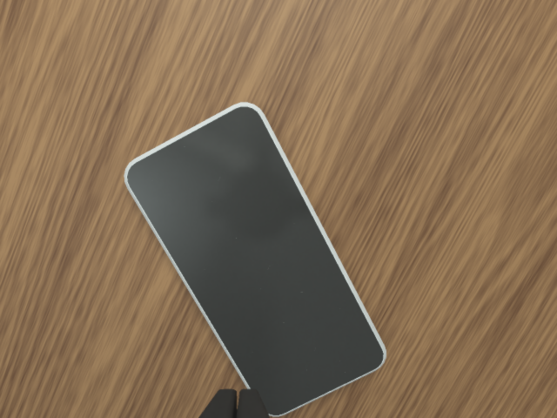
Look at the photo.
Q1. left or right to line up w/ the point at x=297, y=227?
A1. right

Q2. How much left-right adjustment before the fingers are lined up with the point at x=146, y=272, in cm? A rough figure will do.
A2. 6 to the left

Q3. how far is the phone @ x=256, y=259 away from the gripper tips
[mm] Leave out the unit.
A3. 104

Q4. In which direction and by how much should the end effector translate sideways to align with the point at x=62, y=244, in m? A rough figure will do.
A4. 0.10 to the left

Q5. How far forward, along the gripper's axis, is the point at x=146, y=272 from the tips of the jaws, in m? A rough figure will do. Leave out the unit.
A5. 0.11

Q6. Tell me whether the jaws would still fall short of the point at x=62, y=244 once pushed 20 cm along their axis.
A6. no

